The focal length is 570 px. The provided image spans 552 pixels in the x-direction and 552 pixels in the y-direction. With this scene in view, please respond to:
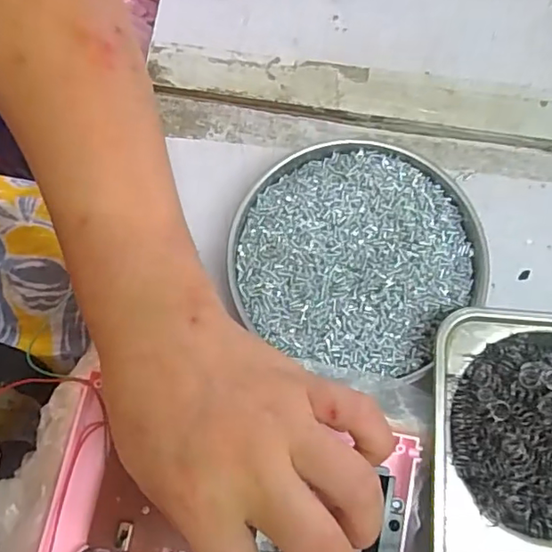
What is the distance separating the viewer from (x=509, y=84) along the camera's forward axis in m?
0.35

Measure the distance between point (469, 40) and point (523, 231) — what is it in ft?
0.40

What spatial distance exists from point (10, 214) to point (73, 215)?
6.86 inches

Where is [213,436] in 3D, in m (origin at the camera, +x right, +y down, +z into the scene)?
(-0.024, 0.060, 0.211)

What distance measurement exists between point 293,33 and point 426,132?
0.10m

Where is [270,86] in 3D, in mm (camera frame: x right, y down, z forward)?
(-4, -112, 344)

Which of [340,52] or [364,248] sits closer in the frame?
[364,248]

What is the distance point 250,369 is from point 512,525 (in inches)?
5.74

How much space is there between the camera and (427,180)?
31.9cm

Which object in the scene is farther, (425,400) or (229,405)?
(425,400)

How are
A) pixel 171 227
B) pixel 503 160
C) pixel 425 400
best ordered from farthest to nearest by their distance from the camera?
pixel 503 160
pixel 425 400
pixel 171 227

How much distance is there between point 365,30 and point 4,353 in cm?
30.2

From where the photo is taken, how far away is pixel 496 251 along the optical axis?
1.091 feet

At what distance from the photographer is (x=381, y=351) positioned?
0.972ft

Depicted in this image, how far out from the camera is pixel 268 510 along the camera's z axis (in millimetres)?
201

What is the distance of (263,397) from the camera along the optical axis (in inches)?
8.86

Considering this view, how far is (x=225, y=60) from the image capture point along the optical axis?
34.7 centimetres

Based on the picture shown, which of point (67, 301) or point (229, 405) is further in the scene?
point (67, 301)

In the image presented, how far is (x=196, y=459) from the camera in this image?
209 mm

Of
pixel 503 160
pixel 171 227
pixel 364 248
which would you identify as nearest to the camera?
pixel 171 227

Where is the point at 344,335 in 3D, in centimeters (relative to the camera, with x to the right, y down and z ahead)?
(3.6, 3.1, 30.0)

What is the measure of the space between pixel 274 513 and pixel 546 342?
0.17 metres

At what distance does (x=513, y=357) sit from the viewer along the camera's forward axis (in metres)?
0.28
